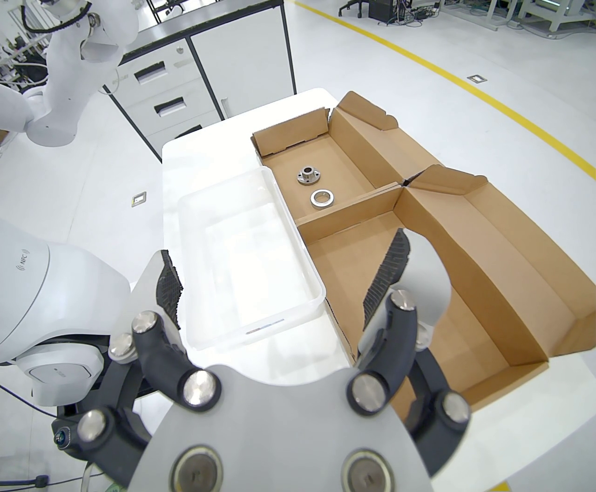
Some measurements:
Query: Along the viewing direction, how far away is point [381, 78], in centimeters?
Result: From where the picture was taken, point [381, 78] is about 203.7 cm away.
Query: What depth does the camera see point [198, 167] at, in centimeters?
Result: The camera is separated from point [198, 167] by 66.1 cm.
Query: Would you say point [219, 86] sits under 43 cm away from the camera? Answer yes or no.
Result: No.
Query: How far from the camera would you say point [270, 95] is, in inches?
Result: The distance from the camera to point [270, 95] is 40.1 in.
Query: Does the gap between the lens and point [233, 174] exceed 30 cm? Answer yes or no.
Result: Yes.
